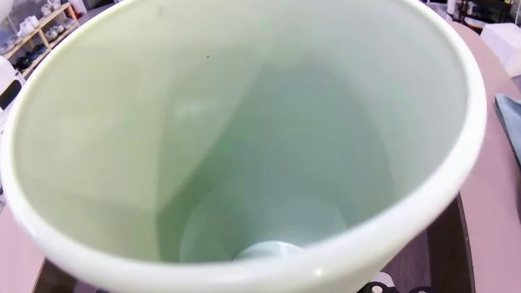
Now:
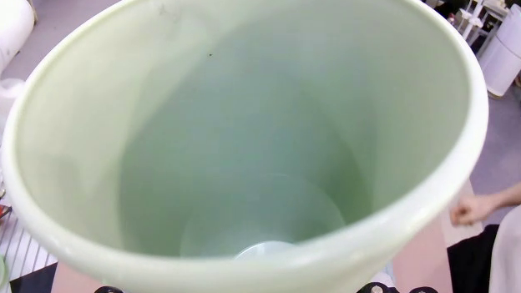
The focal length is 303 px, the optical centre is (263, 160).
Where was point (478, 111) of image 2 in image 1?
on the gripper
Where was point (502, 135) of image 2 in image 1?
out of view
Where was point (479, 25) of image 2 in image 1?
out of view
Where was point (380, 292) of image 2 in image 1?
on the gripper
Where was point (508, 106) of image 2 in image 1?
out of view
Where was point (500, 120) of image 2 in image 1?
out of view
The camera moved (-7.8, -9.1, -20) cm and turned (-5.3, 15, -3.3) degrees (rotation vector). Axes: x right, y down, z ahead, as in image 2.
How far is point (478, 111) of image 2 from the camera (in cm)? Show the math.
Match in image 1: it moves with the camera, so can't triangulate
Depth by eye ≈ 5.3 cm
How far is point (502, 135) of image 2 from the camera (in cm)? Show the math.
Match in image 1: out of view, so can't triangulate
Depth by eye ≈ 183.0 cm
